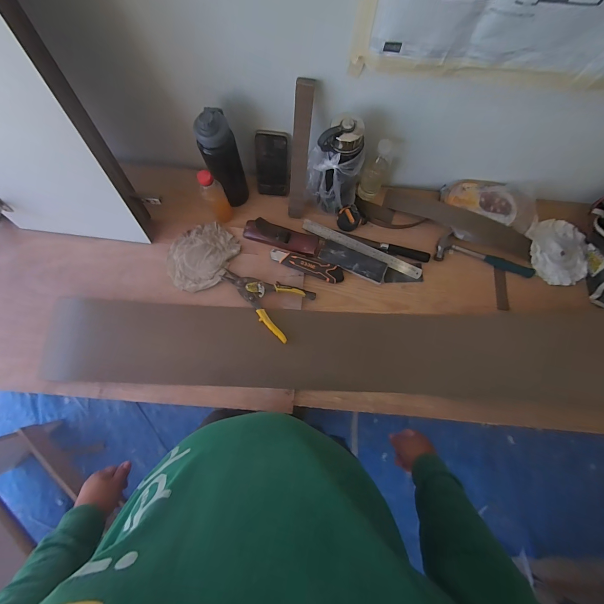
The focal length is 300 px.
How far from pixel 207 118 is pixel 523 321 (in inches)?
33.72

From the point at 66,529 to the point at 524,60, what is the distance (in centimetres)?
100.7

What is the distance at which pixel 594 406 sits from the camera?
2.390 feet

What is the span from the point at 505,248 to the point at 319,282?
500 millimetres

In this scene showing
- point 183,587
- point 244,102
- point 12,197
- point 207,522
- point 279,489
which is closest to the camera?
point 183,587

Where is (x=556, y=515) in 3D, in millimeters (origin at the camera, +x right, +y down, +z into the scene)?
(1040, 874, 1222)

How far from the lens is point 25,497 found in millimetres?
1301

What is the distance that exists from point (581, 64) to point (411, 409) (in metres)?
0.705

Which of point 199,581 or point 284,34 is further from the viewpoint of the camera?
point 284,34

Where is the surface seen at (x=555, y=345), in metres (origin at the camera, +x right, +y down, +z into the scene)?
(0.617, 0.105, 0.726)

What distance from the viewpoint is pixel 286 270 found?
0.781 meters

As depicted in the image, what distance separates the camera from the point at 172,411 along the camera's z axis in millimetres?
1279

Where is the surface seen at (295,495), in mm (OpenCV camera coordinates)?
(-5, 153, 237)

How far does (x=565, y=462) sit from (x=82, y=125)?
1.937m

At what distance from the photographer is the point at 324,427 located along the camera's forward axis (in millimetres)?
1310

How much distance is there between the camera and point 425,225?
82.4 centimetres

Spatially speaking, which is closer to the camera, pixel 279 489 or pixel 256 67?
pixel 279 489

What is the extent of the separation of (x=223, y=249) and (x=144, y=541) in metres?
0.644

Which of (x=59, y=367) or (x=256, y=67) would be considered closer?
(x=256, y=67)

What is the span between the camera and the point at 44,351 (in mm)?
736

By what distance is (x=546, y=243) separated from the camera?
79.4cm

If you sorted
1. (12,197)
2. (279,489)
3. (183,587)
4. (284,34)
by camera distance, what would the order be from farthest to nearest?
(12,197)
(284,34)
(279,489)
(183,587)

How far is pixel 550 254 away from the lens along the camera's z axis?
0.791 m
